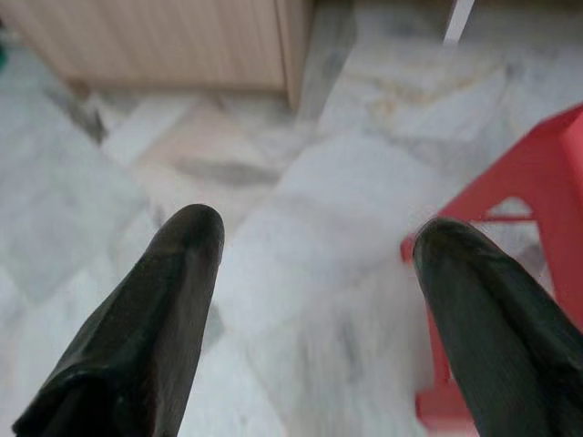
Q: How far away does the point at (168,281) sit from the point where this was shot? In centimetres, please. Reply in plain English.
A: The z-distance from the camera to the point at (168,281) is 6.6 cm.
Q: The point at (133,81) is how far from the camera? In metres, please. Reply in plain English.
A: In camera coordinates, the point at (133,81) has a depth of 0.859 m.
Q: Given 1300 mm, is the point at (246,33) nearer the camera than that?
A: Yes.
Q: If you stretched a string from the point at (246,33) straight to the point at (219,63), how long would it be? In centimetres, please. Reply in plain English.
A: The 3D distance between the point at (246,33) and the point at (219,63) comes to 10.5 cm.
